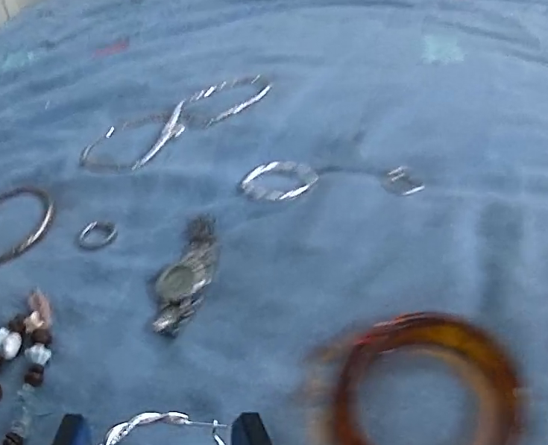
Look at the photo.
Check whether the distance from the camera to pixel (466, 439) is below 3 inches. -> no
In this picture, how far from the camera is pixel (189, 15)? (in inches) Tell me briefly. -> The depth is 21.6 inches.
Which one is less deep in the scene, pixel (29, 372) or pixel (439, 45)? Tell me briefly. -> Pixel (29, 372), it seems.
what is distance between pixel (466, 439) and pixel (154, 376)
(in inches) Tell me briefly. -> It's about 5.0 inches.
Tell me the distance between pixel (189, 15) and pixel (29, 372). (in inches) Tell me briefly. -> Best guess: 19.9 inches.
distance camera pixel (55, 288)
(in inches) Tell me briefly. -> About 8.4 inches from the camera.
How far apart, point to point, are pixel (439, 45) and pixel (55, 288)? (in inches) Tell me briefly. -> Approximately 16.8 inches.
In this picture, how far from the camera is pixel (154, 376)? (in inches) Tell me briefly. -> Pixel (154, 376) sits about 6.9 inches away.
